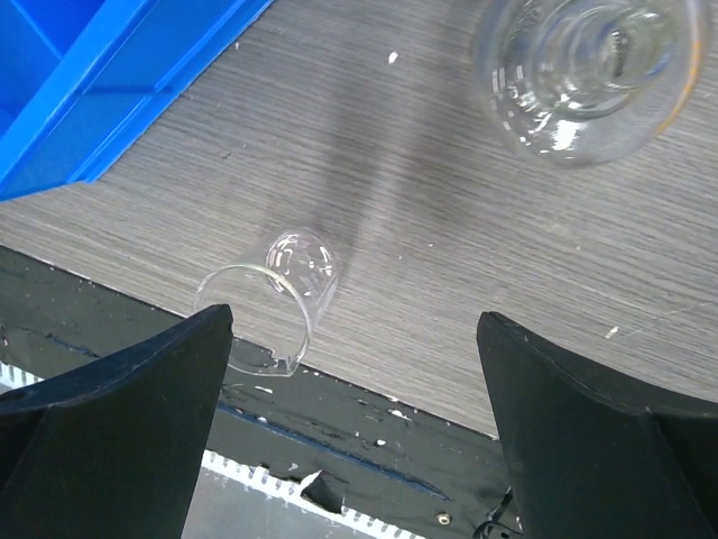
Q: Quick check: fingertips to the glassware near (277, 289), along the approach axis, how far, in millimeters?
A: About 83 millimeters, forward only.
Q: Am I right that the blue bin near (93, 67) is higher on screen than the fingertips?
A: Yes.
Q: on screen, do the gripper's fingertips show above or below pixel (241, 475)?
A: In the frame, the gripper's fingertips are above pixel (241, 475).
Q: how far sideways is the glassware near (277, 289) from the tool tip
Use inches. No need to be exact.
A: It comes to 2 inches to the left.
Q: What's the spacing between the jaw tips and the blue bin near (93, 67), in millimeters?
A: Something like 128 millimeters.
